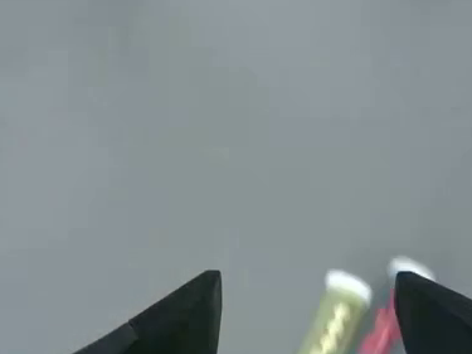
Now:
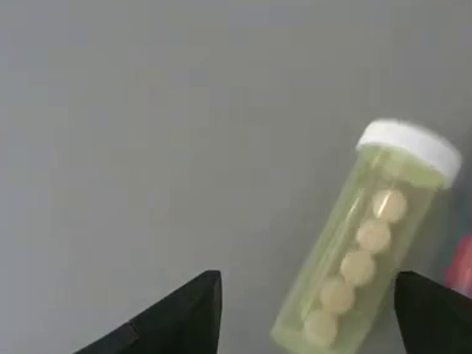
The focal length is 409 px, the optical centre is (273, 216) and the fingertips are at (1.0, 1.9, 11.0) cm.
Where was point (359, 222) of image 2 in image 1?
[327, 320]
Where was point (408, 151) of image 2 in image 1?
[349, 288]
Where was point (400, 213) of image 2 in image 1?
[348, 316]
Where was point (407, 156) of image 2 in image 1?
[348, 290]
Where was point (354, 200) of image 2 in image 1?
[325, 311]
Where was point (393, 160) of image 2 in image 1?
[342, 291]
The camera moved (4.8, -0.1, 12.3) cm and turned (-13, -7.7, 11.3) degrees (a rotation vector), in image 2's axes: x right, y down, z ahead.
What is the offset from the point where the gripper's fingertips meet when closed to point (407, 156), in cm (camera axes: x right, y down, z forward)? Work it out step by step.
In image 1: (348, 290)
Lens distortion: too large to triangulate
Estimated depth ~ 10.7 cm
Right of the camera = (x - centre x) * depth / focal length = (407 - 273) * 10.7 / 409 = 3.5 cm
Down from the camera = (y - centre y) * depth / focal length = (156 - 216) * 10.7 / 409 = -1.6 cm
From the fingertips = (right, down, depth) - fingertips = (3.5, -1.6, 10.7) - (1.0, 1.9, 11.0) = (2.5, -3.5, -0.3) cm
Would closing now pinch that exact spot? no
